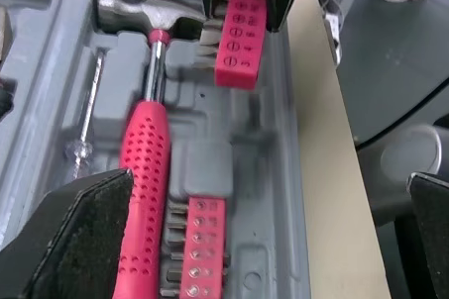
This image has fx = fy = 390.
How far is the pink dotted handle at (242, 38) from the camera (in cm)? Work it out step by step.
Real span ≈ 1.7 cm
Edge pixels: (222, 35), (262, 42)
Apparent span = √((262 - 222)² + (42 - 35)²) = 41 px
Distance from the camera = focal length · real span / apparent span = 390 · 1.7 / 41 = 16.2 cm
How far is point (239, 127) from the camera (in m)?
0.21
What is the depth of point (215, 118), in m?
0.21
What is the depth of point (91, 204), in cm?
7.4
